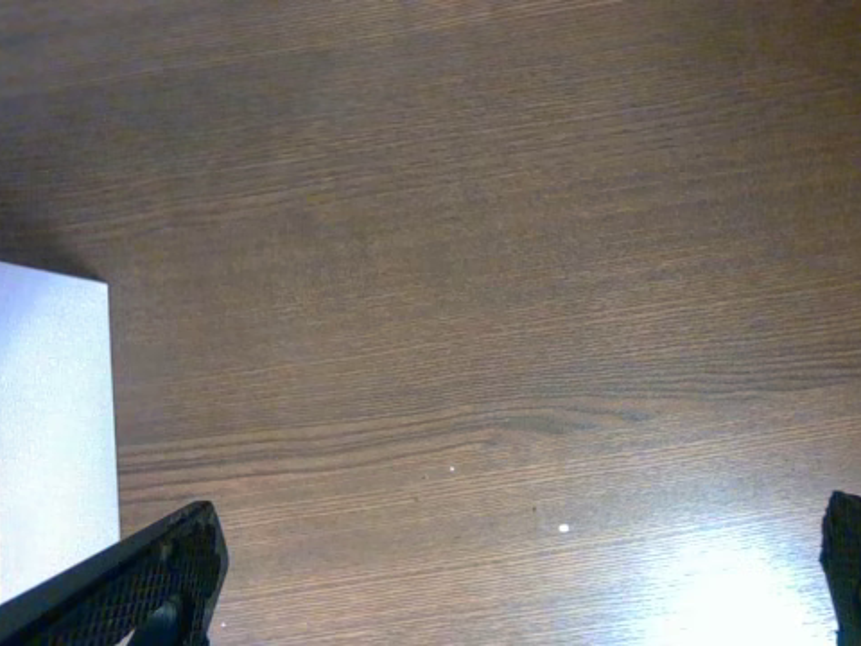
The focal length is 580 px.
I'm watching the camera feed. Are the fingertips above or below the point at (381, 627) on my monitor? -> Above.
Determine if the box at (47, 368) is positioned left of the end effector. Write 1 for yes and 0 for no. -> 1
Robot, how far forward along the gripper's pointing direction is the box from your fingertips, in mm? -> Roughly 197 mm.
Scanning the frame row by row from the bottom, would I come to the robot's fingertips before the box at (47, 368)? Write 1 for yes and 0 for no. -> 1.
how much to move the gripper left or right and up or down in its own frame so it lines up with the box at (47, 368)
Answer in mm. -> 246 mm left, then 81 mm down.
